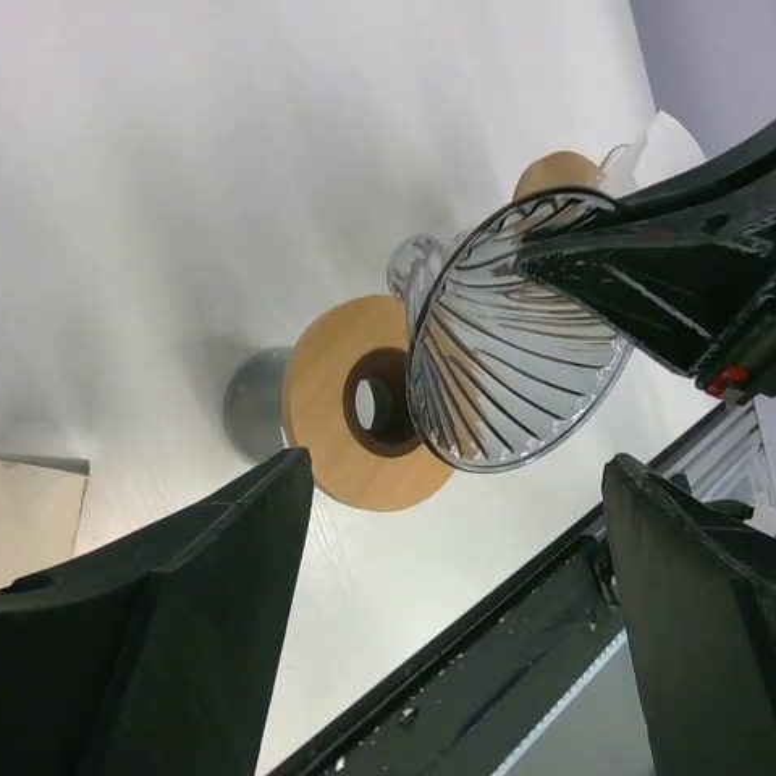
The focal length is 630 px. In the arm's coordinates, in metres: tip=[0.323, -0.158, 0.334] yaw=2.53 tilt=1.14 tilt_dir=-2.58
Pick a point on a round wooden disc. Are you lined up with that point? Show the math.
Round wooden disc: at (379, 468)
Where the gripper would land if lowered straight down: (139, 468)
Gap right in the image ≈ 0.090 m
Gap up in the image ≈ 0.001 m
Image right, in the arm's axes = (cos(yaw), sin(yaw)) = (cos(2.53), sin(2.53)) = (-0.819, 0.574)
Image up, in the arm's axes = (-sin(yaw), cos(yaw)) = (-0.574, -0.819)
Move = gap right × image right + gap up × image up = 0.090 × (-0.819, 0.574) + 0.001 × (-0.574, -0.819) = (-0.074, 0.051) m
Target = tip + move = (0.323, -0.158) + (-0.074, 0.051) = (0.249, -0.107) m
Distance to move = √((-0.074)² + 0.051²) = 0.090 m
Lined up (within 0.02 m)? 0.090 ≥ 0.02, so no
